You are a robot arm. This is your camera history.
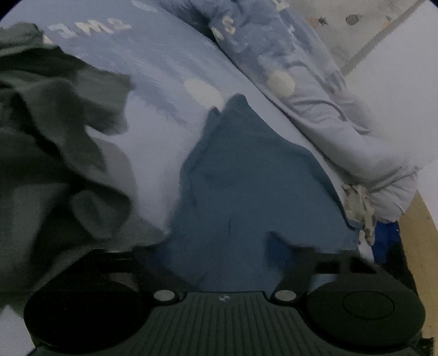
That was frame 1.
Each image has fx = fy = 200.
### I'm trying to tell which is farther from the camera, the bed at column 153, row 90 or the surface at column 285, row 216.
The surface at column 285, row 216

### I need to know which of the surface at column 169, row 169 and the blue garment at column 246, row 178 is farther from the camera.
The blue garment at column 246, row 178

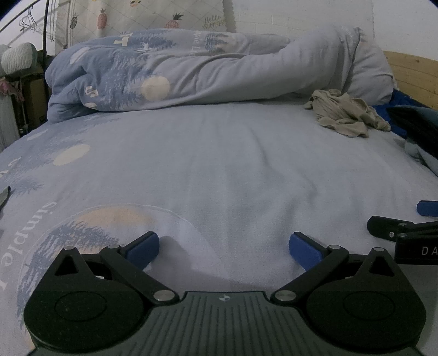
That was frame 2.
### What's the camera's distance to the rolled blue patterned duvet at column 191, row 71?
47.7 centimeters

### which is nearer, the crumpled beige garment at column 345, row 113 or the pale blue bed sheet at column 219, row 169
The pale blue bed sheet

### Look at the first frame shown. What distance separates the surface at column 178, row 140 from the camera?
20.0 centimeters

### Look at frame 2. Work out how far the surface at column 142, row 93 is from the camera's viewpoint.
47.8 centimeters

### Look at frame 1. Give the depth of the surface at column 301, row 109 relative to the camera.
51.6 centimeters

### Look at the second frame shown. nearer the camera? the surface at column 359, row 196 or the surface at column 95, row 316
The surface at column 95, row 316

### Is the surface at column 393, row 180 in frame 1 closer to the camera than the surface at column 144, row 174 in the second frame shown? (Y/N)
N

